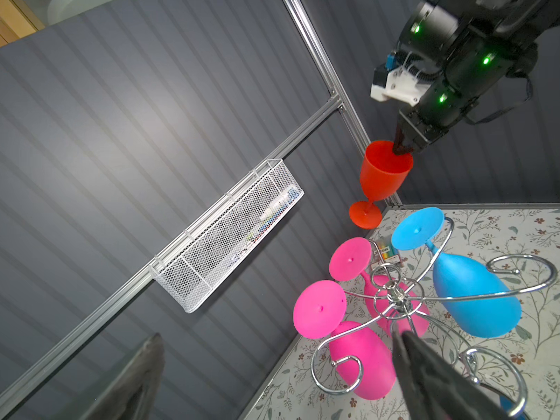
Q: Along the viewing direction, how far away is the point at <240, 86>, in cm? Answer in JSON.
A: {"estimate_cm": 67}
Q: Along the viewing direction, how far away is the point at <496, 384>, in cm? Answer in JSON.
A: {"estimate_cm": 41}
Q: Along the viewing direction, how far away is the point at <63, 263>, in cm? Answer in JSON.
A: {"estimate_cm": 49}
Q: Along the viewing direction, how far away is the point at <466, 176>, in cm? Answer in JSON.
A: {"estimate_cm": 73}
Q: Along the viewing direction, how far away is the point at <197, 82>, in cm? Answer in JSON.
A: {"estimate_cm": 61}
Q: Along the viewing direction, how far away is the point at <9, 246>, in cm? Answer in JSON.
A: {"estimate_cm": 45}
